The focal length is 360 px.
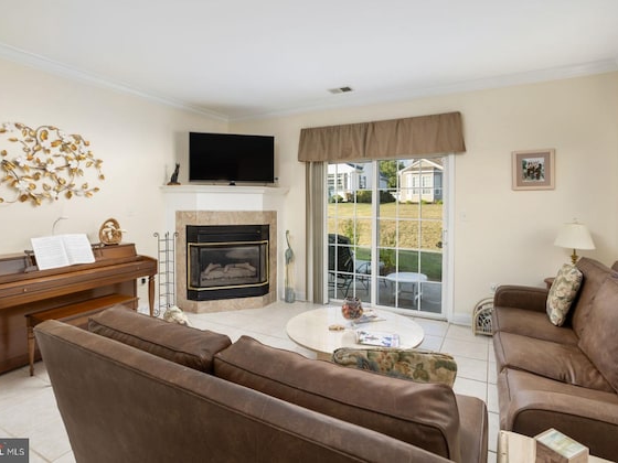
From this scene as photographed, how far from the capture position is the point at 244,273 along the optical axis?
15.7ft

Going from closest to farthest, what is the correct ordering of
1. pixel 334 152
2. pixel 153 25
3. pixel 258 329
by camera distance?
1. pixel 153 25
2. pixel 258 329
3. pixel 334 152

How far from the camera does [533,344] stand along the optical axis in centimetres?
228

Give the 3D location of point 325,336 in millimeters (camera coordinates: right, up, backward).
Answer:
(115, -763, -2587)

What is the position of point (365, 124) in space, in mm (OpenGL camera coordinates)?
(699, 1325, -4407)

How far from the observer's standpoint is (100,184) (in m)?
3.83

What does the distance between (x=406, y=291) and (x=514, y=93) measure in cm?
248

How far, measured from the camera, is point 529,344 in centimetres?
227

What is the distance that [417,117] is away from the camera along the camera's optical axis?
4126mm

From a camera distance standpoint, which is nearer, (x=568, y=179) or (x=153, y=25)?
(x=153, y=25)

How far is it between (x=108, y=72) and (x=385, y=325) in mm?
3612

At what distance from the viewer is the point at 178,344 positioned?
4.09 feet

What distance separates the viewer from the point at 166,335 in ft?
4.30

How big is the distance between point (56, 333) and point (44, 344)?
0.37ft

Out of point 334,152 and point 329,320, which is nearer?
point 329,320

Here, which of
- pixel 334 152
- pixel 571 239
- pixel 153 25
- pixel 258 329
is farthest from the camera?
pixel 334 152

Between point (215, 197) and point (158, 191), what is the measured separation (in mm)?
713

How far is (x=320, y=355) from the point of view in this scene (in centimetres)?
246

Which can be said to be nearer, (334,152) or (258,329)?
(258,329)

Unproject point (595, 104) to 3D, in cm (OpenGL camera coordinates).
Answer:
(273, 121, -342)

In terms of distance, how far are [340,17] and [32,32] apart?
7.85ft

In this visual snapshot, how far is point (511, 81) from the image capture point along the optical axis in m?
3.70

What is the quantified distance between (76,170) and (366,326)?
3193 mm
